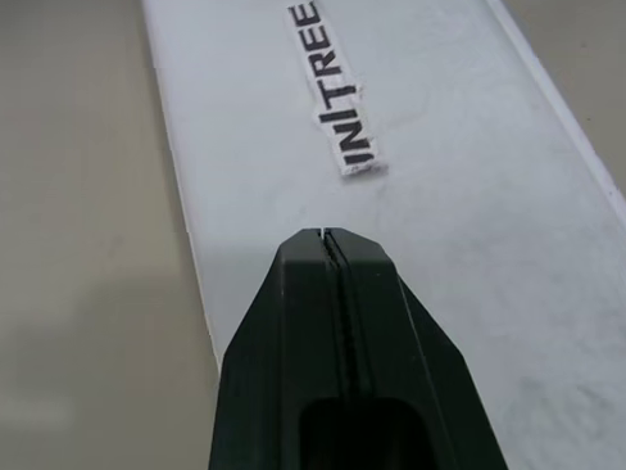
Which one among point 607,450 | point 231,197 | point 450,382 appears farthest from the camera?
point 231,197

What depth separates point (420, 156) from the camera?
11.5 centimetres

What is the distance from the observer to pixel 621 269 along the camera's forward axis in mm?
99

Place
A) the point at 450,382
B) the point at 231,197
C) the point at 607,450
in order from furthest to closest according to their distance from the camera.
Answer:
the point at 231,197, the point at 607,450, the point at 450,382

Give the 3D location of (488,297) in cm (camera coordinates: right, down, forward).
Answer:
(3.4, 1.2, 10.2)

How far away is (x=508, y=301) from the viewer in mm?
101

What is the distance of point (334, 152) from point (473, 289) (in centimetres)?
4.4

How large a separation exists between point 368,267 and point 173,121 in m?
0.083

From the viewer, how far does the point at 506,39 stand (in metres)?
0.121

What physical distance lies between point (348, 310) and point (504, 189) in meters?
0.057

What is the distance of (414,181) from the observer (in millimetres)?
113

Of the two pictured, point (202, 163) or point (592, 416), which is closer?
point (592, 416)

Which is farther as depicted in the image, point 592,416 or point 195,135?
point 195,135

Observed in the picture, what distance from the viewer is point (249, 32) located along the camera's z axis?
0.136m

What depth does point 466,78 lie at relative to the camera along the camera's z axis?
118mm

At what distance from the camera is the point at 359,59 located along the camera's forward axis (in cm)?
12.5

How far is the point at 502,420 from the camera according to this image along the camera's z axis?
0.094 meters

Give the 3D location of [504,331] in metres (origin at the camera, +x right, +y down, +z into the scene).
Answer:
(0.037, 0.019, 0.099)

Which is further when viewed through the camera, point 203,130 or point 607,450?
point 203,130

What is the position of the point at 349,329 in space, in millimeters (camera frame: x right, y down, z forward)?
(5, 12, 66)

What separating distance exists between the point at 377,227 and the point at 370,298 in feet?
0.140

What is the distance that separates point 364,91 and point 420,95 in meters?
0.013

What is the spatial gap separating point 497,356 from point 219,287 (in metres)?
0.060
